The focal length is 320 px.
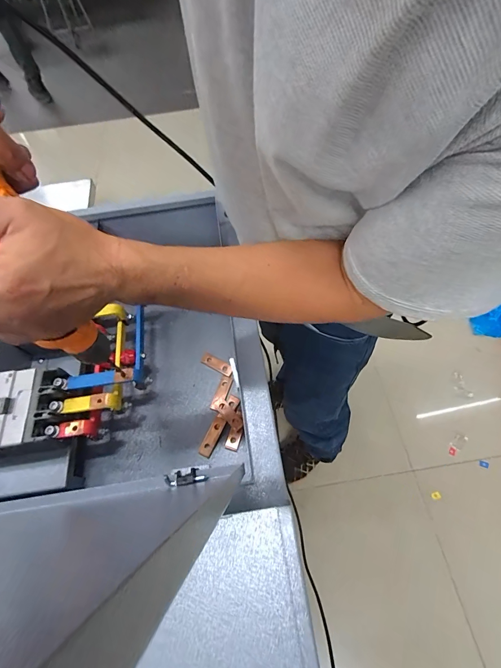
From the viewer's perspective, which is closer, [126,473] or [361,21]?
[361,21]

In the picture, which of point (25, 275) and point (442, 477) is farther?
point (442, 477)

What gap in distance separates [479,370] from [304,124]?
1.36 metres

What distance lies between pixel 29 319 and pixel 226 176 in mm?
213

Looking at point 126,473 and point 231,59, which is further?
point 126,473

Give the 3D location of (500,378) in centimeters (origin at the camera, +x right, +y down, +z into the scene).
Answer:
(91.1, 16.4, 118.3)

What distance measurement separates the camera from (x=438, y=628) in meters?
0.89

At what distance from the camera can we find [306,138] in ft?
0.60

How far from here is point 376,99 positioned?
15.1 cm

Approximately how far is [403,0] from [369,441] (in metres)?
1.31

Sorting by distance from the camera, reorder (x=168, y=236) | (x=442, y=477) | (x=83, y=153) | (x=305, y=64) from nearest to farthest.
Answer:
(x=305, y=64) < (x=168, y=236) < (x=442, y=477) < (x=83, y=153)

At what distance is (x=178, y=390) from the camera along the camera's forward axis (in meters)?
0.55

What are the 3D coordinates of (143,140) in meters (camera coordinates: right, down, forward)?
(-0.674, -1.212, 2.034)

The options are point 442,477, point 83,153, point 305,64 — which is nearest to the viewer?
point 305,64

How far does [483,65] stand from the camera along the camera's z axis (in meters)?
0.12

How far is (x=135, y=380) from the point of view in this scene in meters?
0.50

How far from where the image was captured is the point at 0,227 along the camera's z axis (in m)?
0.21

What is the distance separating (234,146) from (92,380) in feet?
1.31

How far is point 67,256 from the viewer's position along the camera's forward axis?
0.24 m

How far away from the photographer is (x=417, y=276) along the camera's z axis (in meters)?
0.22

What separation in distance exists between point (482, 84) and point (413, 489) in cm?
120.0

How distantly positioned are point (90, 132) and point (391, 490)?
2329 mm

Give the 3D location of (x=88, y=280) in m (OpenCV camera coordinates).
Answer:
(-0.125, -0.041, 0.250)
